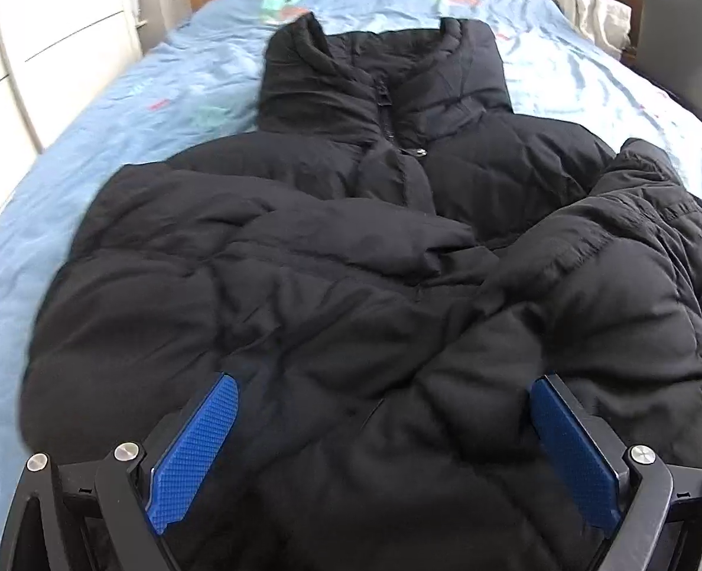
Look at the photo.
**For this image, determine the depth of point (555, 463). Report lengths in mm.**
Roughly 79 mm.

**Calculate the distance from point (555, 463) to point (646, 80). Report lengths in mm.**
Roughly 1022 mm.

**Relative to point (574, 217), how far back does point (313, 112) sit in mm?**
Roughly 183 mm.

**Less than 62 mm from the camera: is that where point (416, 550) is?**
No.

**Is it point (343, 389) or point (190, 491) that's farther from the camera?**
Point (343, 389).

